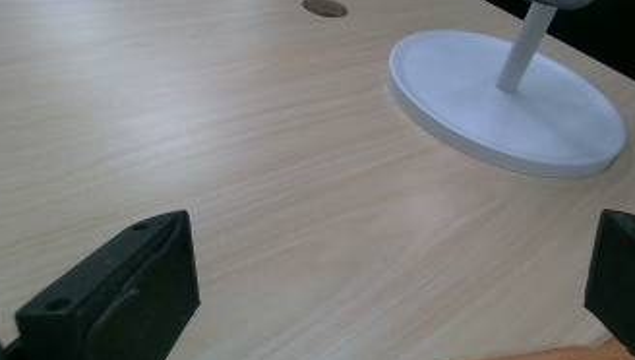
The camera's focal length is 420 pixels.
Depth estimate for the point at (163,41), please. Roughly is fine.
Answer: 35 cm.
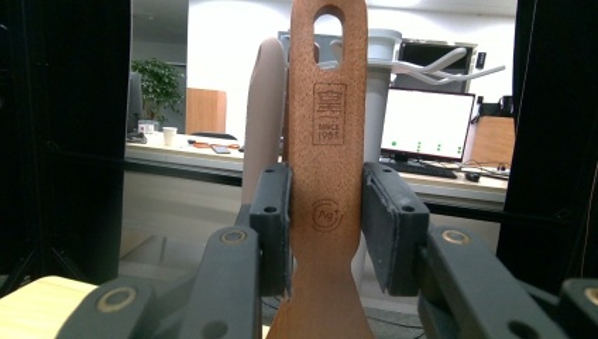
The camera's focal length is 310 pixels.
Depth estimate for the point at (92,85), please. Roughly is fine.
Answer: 121 cm.
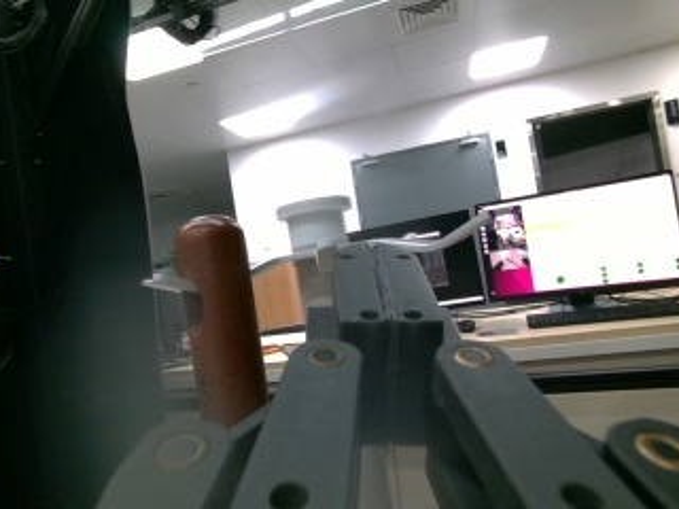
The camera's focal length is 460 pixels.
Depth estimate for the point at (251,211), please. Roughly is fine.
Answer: 491 cm.
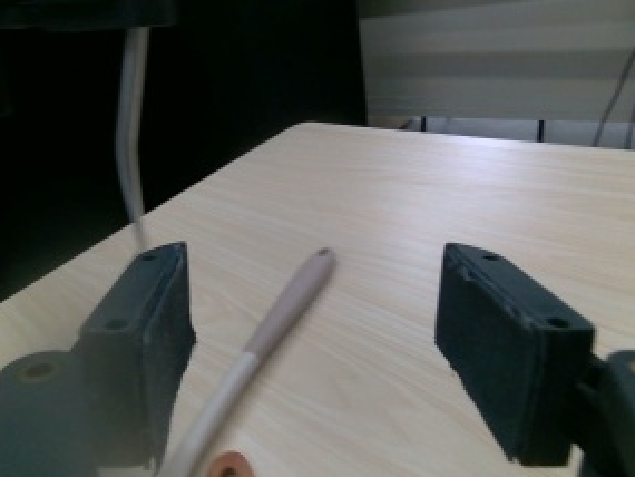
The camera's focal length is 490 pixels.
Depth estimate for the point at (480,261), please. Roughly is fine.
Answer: 10 cm.
